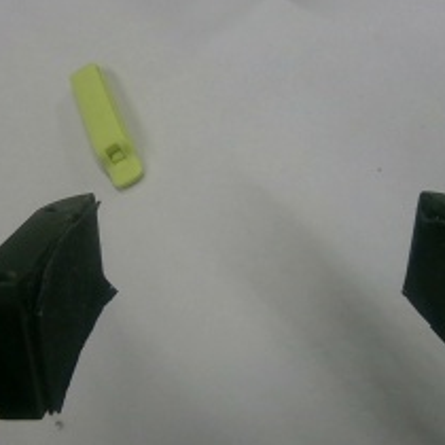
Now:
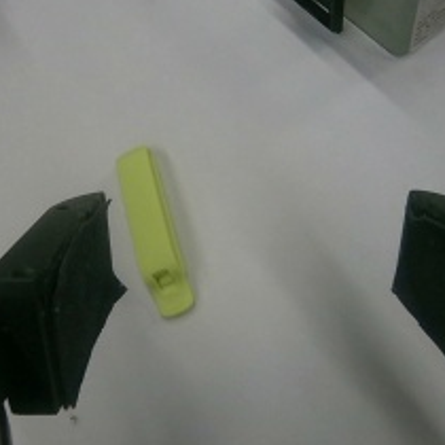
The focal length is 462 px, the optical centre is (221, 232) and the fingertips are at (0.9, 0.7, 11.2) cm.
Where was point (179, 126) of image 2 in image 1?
[123, 50]
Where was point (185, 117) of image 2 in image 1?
[128, 42]
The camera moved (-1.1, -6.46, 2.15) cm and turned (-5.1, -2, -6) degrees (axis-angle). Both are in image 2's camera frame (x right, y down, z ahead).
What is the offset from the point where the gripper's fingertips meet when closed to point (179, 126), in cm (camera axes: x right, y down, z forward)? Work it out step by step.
Same point in image 1: (123, 50)
Lens distortion: small
Without the rotation = (123, 50) rotated by (5.1, 2, 6) degrees = (158, -7)
Parallax in y = -7 − 126 = -133 px
Pixels from centre = -7 − 232 = -239 px
Depth = (focal length × move down − pixels from centre × move ahead) / parallax = (462 × (-6.46) − (-239) × 2.15) / (-133) = (-2984.52 − (-513.85)) / (-133) = -2470.67 / (-133) = 18.6 cm
Right of the camera = (x − centre x) × depth / focal length = (179 − 221) × 18.6 / 462 = -1.7 cm
Down from the camera = (y − centre y) × depth / focal length = (126 − 232) × 18.6 / 462 = -4.3 cm
From the fingertips = (right, down, depth) − fingertips = (-1.7, -4.3, 18.6) − (0.9, 0.7, 11.2) = (-2.6, -5.0, 7.4) cm
Would the fingertips close on that exact spot? no
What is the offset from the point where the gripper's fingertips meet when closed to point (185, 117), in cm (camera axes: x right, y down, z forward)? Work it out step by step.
Same point in image 1: (128, 42)
Lens distortion: small
Without the rotation = (128, 42) rotated by (5.1, 2, 6) degrees = (164, -15)
Parallax in y = -15 − 117 = -132 px
Pixels from centre = -15 − 232 = -247 px
Depth = (focal length × move down − pixels from centre × move ahead) / parallax = (462 × (-6.46) − (-247) × 2.15) / (-132) = (-2984.52 − (-531.05)) / (-132) = -2453.47 / (-132) = 18.6 cm
Right of the camera = (x − centre x) × depth / focal length = (185 − 221) × 18.6 / 462 = -1.4 cm
Down from the camera = (y − centre y) × depth / focal length = (117 − 232) × 18.6 / 462 = -4.6 cm
From the fingertips = (right, down, depth) − fingertips = (-1.4, -4.6, 18.6) − (0.9, 0.7, 11.2) = (-2.3, -5.3, 7.4) cm
Would the fingertips close on that exact spot? no
